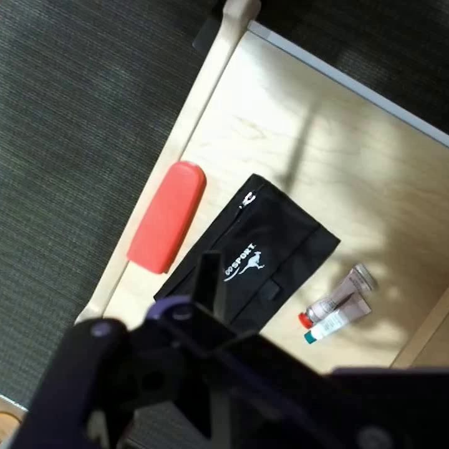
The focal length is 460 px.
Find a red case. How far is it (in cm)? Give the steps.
Pixel: (166, 220)
Edges: (144, 266), (195, 164)
Size in the image = sqrt((195 - 144)^2 + (266 - 164)^2) = 114 px
Physical size: about 11.4 cm
Depth = focal length * physical size / size in the image = 460 * 11.4 / 114 = 46.0 cm
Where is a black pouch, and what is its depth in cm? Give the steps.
Pixel: (274, 244)
Edges: (203, 233), (285, 300)
Size in the image = sqrt((285 - 203)^2 + (300 - 233)^2) = 106 px
Physical size: about 10.3 cm
Depth = focal length * physical size / size in the image = 460 * 10.3 / 106 = 44.7 cm
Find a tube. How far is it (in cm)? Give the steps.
Pixel: (354, 309)
Edges: (305, 333), (365, 301)
Size in the image = sqrt((365 - 305)^2 + (333 - 301)^2) = 68 px
Physical size: about 6.8 cm
Depth = focal length * physical size / size in the image = 460 * 6.8 / 68 = 46.0 cm
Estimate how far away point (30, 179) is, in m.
1.259
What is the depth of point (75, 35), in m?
1.136
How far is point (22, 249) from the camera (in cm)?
132.0
